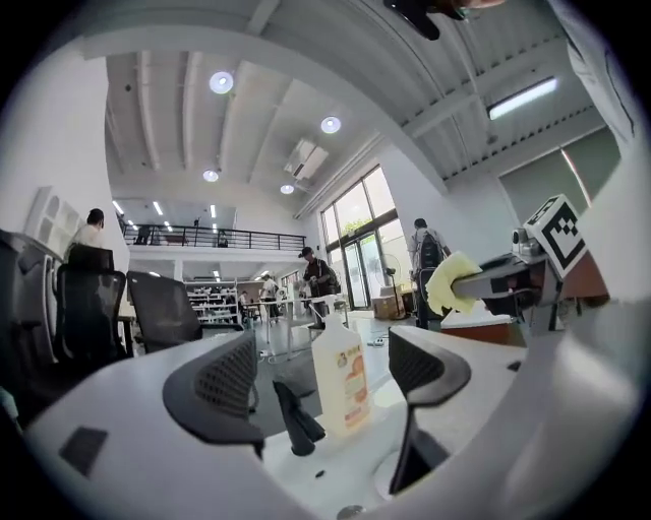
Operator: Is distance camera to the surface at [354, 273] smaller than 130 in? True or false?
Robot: False.
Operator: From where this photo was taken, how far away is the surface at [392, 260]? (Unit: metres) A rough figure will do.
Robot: The surface at [392, 260] sits about 3.97 m away.
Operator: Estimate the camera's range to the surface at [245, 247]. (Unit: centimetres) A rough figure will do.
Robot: About 555 cm.
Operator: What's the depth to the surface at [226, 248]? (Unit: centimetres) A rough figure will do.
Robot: That's 499 cm.
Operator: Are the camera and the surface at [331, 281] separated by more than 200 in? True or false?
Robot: False.
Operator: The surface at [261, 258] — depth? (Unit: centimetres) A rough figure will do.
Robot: Approximately 568 cm.
